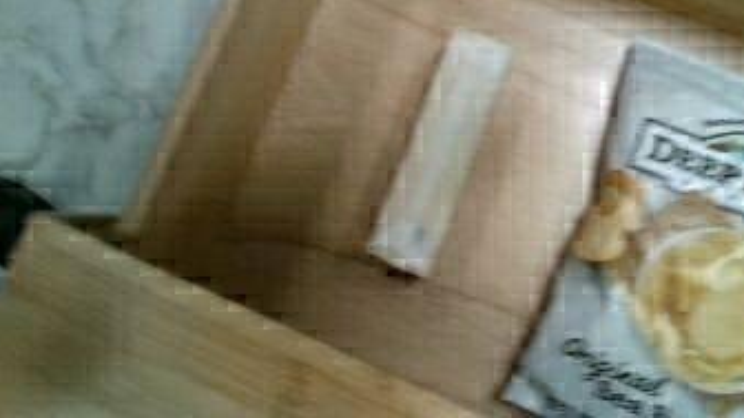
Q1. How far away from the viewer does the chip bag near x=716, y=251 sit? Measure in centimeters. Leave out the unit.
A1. 29.6

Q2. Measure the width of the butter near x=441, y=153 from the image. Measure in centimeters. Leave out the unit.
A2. 3.0

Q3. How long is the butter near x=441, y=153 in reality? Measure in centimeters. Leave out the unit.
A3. 11.7

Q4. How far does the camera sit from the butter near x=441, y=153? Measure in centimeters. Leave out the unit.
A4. 31.9

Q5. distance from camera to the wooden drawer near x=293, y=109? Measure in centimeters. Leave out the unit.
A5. 35.8

